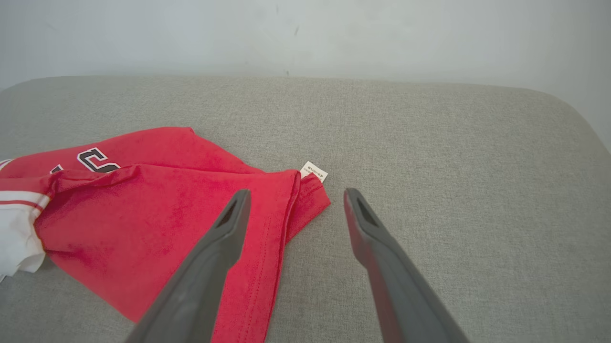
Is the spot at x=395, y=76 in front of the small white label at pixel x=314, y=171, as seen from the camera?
No
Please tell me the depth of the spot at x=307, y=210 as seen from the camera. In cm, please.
21.7
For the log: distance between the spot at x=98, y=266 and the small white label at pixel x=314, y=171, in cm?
21.3
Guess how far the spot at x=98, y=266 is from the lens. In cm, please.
19.7
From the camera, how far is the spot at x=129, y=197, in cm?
23.3
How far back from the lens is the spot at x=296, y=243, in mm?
211
